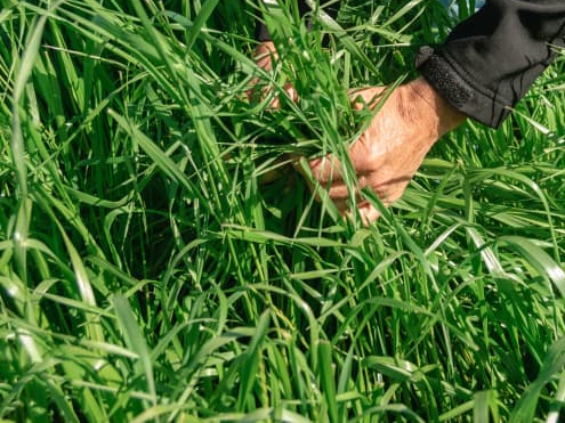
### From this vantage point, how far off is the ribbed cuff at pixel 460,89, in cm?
It's about 138.4 centimetres away.

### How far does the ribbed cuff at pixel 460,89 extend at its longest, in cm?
around 10.5 centimetres

